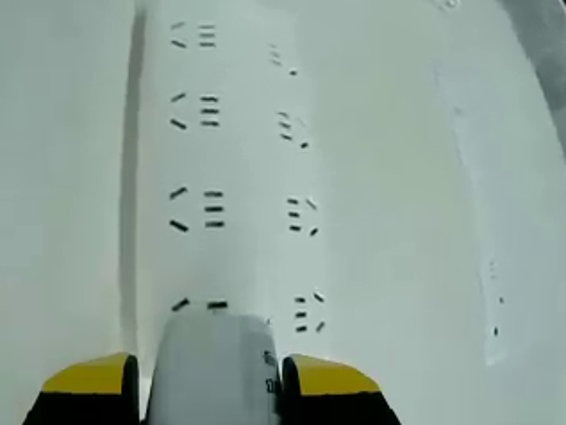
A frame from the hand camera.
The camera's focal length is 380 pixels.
the white charger at pixel column 215, row 386 depth: 0.089 meters.
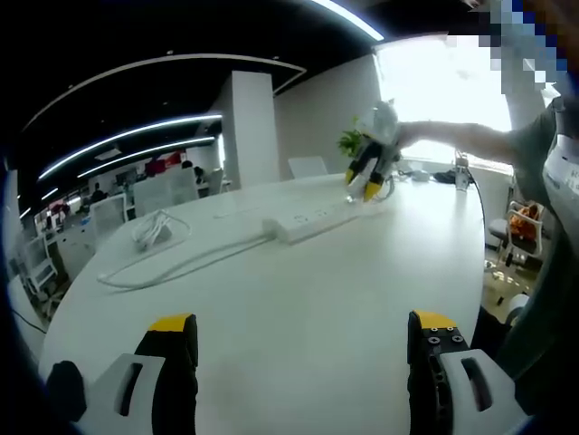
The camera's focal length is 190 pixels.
the spot at column 251, row 208 depth: 0.556 meters.
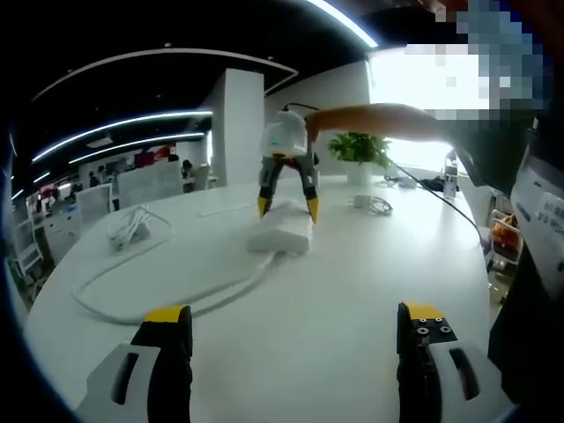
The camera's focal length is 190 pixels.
the potted plant at pixel column 359, row 147 depth: 0.917 meters.
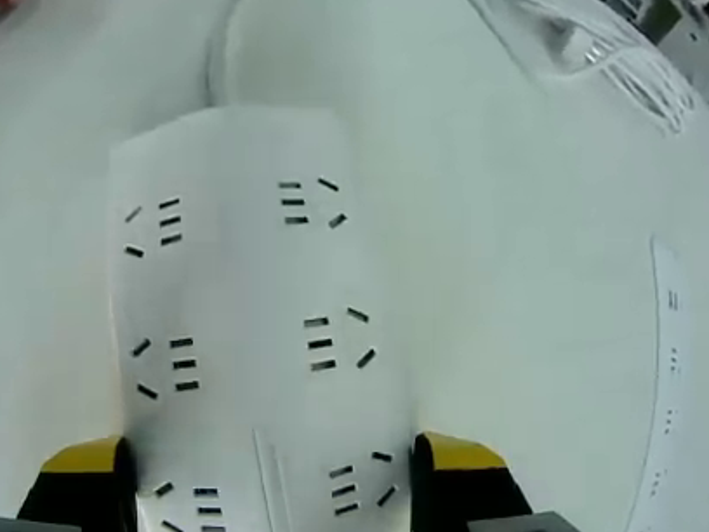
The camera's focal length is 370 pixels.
the power strip at pixel column 251, row 390 depth: 0.100 meters.
